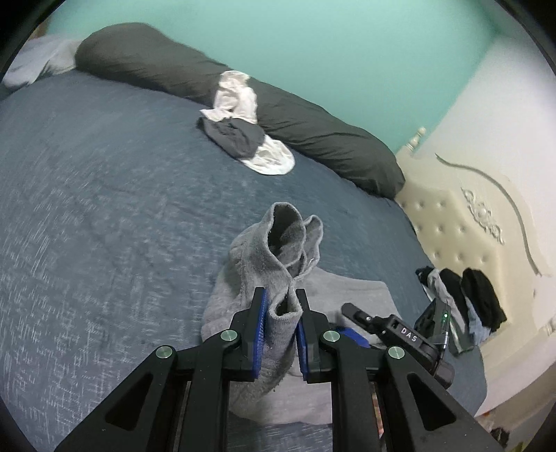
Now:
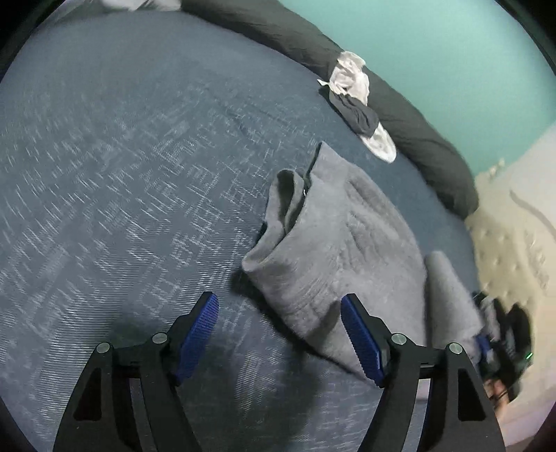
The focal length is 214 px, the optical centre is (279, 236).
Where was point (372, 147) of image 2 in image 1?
[258, 166]
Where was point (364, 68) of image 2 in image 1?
[249, 81]
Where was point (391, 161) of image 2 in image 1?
[287, 171]
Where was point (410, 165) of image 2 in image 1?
[317, 165]
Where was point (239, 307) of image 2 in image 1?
[100, 377]
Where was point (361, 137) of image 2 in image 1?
[243, 161]
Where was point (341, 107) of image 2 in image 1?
[217, 136]
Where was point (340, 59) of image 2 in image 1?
[221, 82]
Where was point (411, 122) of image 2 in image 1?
[310, 121]
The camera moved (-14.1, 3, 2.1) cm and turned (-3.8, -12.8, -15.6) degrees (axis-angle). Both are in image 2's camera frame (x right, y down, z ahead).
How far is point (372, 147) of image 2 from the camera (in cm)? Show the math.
Match in image 1: (258, 166)
Lens distortion: too large to triangulate
Depth by eye: about 52.6 cm
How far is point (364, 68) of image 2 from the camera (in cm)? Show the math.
Match in image 1: (249, 81)
Lens distortion: too large to triangulate
Depth by eye: about 64.7 cm
